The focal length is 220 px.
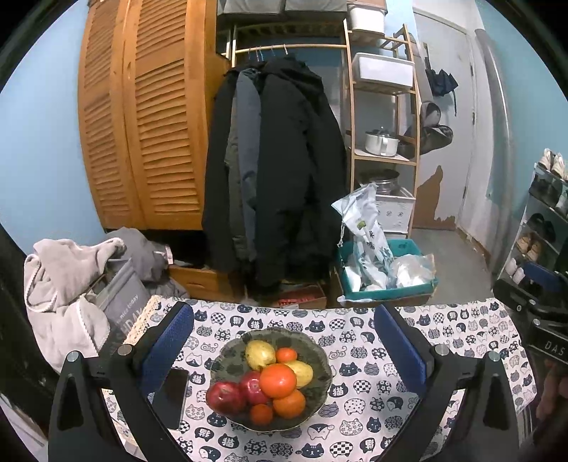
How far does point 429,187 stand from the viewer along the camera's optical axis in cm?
148.9

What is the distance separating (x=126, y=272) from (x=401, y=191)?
1.110 metres

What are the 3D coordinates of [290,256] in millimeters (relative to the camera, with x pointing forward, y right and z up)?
(808, 28, -62)

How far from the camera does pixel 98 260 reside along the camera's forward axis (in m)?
0.542

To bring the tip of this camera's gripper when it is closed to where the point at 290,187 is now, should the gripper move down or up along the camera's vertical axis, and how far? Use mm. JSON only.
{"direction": "up", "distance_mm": 187}

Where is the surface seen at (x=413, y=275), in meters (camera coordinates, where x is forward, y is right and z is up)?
(0.661, 0.460, -0.125)

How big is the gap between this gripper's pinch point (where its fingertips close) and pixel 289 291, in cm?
86.7

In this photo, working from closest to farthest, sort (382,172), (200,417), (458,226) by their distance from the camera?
(200,417), (382,172), (458,226)

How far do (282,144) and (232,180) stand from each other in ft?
0.607

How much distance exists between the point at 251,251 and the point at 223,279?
0.302m

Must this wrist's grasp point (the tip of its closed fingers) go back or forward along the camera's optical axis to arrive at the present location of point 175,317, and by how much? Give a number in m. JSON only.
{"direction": "back", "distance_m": 0.041}

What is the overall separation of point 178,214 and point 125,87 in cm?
60.6

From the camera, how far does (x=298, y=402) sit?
308mm

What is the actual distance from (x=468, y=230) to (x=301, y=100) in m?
1.890

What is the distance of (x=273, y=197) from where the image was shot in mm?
613

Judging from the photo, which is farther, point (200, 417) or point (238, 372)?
point (238, 372)

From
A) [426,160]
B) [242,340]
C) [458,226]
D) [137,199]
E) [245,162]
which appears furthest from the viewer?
[458,226]

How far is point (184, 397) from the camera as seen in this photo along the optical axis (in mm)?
337

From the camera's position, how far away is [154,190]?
0.761 m

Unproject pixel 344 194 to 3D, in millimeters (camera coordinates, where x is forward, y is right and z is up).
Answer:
(740, 218, 159)

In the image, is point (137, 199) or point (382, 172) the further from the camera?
point (382, 172)

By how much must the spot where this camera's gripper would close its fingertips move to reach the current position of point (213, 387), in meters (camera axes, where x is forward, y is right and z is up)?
(0.165, -0.117, -0.217)

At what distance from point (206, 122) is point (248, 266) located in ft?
1.730

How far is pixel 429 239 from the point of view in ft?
4.992

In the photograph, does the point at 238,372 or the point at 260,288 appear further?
the point at 260,288

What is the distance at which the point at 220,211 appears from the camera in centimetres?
68.7

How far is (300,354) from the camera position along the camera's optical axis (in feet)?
1.483
